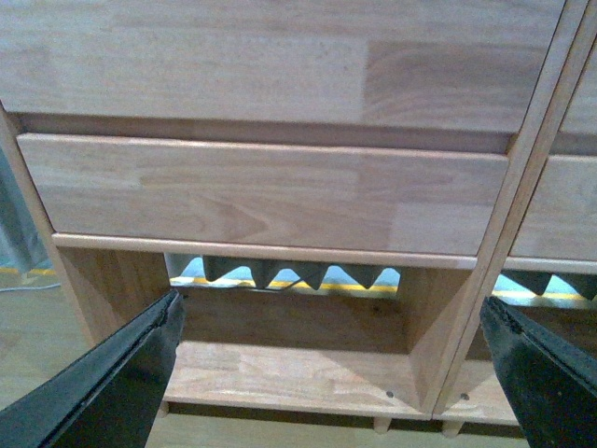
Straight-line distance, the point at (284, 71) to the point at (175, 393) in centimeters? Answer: 64.5 cm
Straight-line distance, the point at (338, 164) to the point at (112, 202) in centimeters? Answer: 28.1 cm
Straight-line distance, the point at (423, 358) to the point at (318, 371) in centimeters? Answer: 21.9 cm
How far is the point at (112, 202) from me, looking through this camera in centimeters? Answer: 45.9 cm
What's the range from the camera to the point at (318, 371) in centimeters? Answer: 77.4 cm
